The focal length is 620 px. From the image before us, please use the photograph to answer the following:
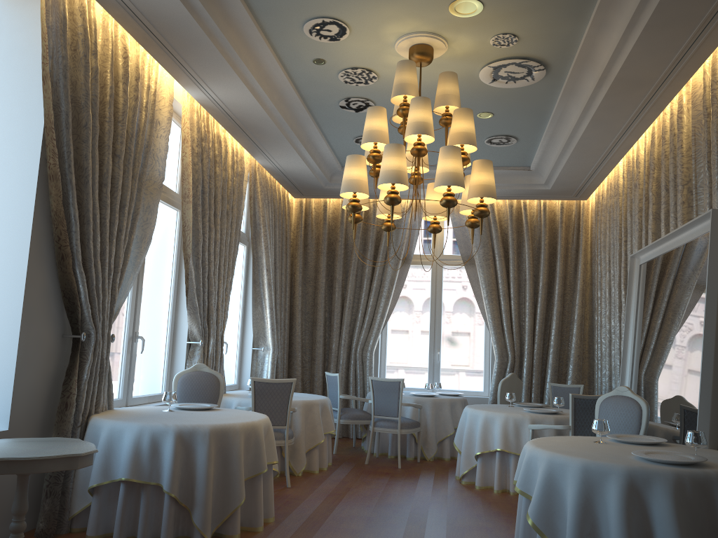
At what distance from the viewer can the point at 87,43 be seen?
4904mm

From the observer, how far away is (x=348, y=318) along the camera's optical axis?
10.5 metres

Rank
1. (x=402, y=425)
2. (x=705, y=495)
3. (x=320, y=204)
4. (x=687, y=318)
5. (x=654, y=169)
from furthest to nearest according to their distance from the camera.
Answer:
(x=320, y=204) > (x=402, y=425) > (x=654, y=169) > (x=687, y=318) > (x=705, y=495)

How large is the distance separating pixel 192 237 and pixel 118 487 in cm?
320

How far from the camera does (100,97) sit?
5236 millimetres

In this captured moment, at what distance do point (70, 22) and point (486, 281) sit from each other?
283 inches

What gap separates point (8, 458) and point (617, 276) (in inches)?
296

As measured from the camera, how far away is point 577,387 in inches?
338

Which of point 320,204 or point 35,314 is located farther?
point 320,204

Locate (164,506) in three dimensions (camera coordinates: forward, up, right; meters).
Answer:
(4.43, -1.69, -1.39)

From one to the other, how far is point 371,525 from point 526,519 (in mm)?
1474

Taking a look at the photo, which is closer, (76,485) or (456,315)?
(76,485)

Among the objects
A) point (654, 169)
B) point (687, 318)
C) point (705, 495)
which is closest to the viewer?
point (705, 495)

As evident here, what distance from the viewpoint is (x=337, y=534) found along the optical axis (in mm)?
4832

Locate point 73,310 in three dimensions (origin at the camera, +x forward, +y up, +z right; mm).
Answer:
(4893, -328, -2248)

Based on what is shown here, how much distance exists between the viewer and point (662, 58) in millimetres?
5394

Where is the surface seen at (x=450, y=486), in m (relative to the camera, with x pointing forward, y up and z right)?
(6.82, -2.39, 1.00)

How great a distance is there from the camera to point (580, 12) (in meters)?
5.22

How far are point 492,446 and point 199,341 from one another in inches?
139

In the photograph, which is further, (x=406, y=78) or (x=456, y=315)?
(x=456, y=315)

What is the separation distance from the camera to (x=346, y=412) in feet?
28.8

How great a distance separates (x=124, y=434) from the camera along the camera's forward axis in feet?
14.9

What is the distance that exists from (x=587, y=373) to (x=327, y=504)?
5.86 metres
